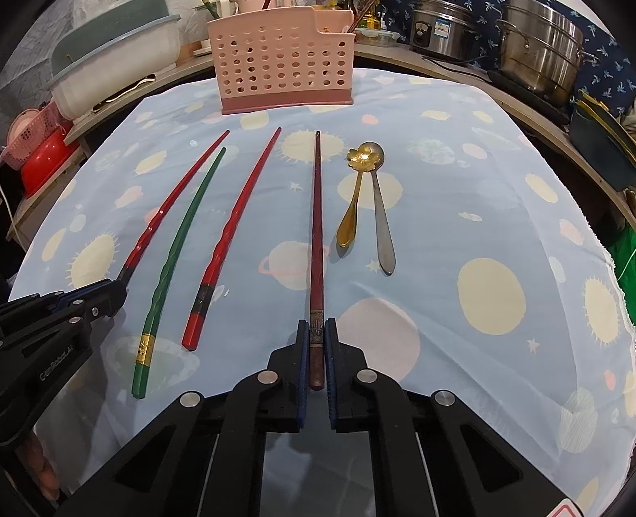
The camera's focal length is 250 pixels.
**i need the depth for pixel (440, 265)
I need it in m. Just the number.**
0.142

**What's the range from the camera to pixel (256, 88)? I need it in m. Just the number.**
0.270

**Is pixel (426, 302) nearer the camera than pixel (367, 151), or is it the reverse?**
pixel (426, 302)

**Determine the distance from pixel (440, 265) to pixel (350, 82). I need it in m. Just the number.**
0.272

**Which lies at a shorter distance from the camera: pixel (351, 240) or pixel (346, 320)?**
pixel (346, 320)

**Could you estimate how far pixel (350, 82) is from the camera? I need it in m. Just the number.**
0.271

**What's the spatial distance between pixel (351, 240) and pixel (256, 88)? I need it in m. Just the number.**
0.267

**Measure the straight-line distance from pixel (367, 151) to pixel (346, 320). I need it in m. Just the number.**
0.151

